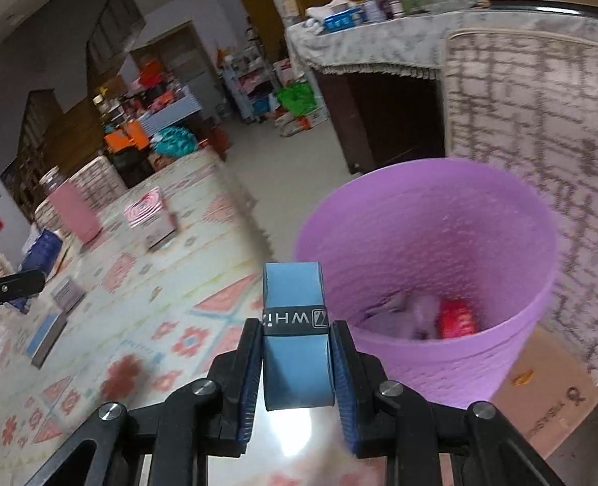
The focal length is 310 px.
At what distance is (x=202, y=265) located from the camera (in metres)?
0.325

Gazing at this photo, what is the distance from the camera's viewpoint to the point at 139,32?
3.523 m

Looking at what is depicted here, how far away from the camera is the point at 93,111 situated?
8.347ft

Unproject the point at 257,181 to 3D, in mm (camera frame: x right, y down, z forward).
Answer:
(-319, -478, 2381)

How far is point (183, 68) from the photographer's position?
13.545ft

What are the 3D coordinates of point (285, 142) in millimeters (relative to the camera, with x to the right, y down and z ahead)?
(-124, -962, 2881)

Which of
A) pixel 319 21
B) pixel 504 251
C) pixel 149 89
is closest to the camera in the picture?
pixel 504 251

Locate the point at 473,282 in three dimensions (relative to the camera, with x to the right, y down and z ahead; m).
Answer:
(0.208, 0.047, 0.329)

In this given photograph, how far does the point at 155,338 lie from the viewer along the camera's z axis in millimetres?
261

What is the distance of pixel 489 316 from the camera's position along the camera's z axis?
0.314 meters

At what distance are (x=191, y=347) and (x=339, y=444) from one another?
147mm

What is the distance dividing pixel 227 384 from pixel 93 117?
353.9cm

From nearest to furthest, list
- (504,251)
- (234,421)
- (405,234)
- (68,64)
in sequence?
(234,421) < (504,251) < (405,234) < (68,64)

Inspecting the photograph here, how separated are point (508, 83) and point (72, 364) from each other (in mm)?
646

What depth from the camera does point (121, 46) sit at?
11.519 ft

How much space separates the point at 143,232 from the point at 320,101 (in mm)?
2950

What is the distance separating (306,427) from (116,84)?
3.699 metres

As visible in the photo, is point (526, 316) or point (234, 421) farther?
point (526, 316)

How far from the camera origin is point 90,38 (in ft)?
10.529

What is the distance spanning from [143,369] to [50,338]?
0.770 feet

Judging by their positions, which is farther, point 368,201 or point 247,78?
point 247,78

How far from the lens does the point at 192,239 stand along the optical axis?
1.251 feet

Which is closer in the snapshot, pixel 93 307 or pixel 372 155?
pixel 93 307
